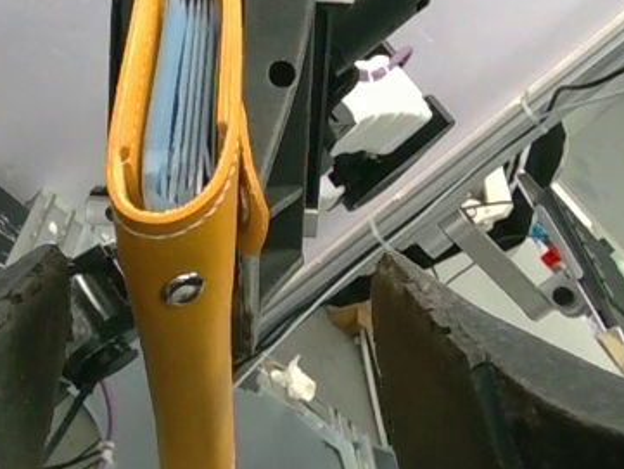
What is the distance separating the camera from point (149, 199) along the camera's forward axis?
112mm

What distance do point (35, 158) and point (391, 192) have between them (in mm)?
395

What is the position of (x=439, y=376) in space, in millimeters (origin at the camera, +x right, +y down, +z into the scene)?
(16, 18, 100)

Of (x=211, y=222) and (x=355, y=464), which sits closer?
(x=211, y=222)

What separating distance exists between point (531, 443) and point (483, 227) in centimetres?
80.9

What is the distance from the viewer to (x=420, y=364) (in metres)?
0.11

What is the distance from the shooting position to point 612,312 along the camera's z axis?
70.5cm

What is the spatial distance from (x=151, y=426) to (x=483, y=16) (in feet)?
1.70

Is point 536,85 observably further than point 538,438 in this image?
Yes

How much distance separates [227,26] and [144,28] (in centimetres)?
1.5

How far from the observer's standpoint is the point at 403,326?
119mm

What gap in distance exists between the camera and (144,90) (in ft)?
0.40

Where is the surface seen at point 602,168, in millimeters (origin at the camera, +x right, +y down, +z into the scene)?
(1358, -318, 3676)

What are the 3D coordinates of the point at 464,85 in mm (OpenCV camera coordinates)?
(157, -157, 794)

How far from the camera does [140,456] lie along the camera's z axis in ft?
2.22

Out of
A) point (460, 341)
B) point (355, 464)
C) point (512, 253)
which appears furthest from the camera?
point (355, 464)

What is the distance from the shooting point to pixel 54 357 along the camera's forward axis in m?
0.13

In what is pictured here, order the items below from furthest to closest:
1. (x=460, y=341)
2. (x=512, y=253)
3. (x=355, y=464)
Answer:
(x=355, y=464) > (x=512, y=253) > (x=460, y=341)

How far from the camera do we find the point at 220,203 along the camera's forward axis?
0.358ft

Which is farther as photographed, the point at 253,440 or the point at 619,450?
the point at 253,440

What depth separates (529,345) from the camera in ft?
0.33

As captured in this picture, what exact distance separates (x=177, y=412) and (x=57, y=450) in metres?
0.51
